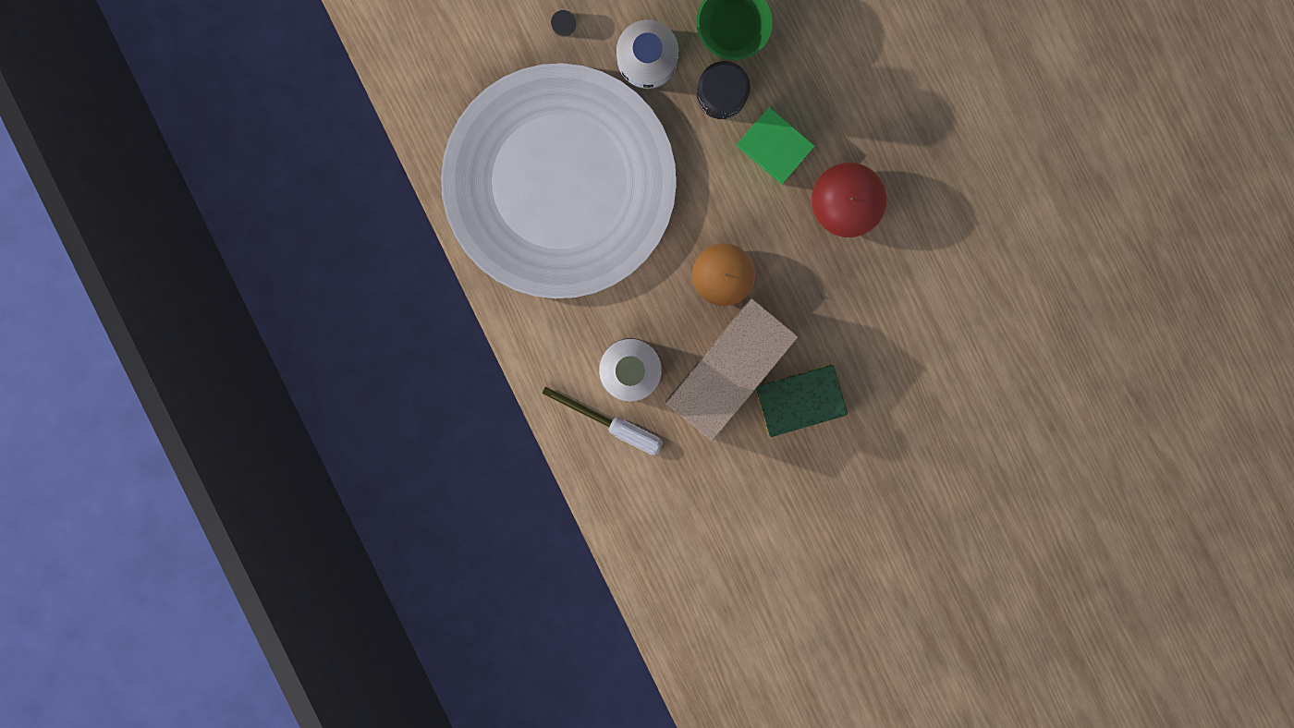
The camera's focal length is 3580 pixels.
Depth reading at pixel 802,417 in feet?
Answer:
12.3
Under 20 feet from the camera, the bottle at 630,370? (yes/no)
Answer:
yes
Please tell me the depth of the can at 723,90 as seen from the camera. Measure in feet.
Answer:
12.0
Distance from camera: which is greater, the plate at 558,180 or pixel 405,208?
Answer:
pixel 405,208
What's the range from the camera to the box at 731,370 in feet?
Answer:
12.1
